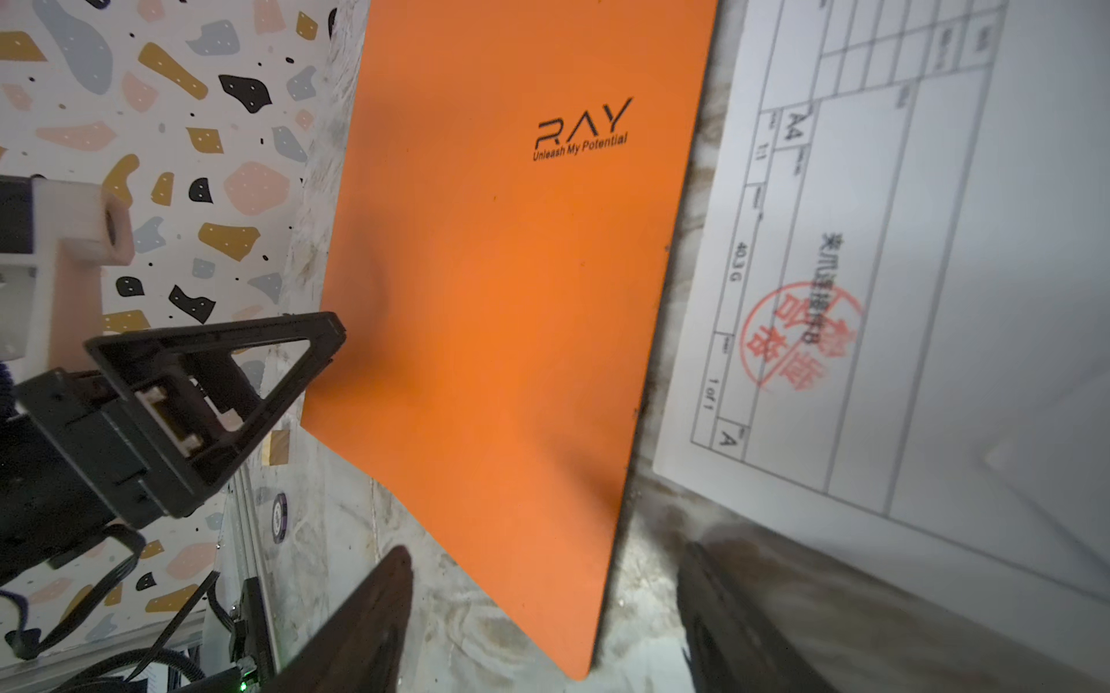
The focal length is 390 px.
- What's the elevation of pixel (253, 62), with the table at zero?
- About 4.9 cm
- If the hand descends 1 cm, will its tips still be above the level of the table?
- Yes
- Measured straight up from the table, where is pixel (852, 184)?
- About 0.0 cm
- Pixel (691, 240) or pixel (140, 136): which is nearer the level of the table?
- Pixel (691, 240)
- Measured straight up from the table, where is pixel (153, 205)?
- About 10.8 cm
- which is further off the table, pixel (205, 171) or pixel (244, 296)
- Pixel (205, 171)
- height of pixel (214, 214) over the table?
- About 6.1 cm
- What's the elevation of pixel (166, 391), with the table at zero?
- About 9.1 cm
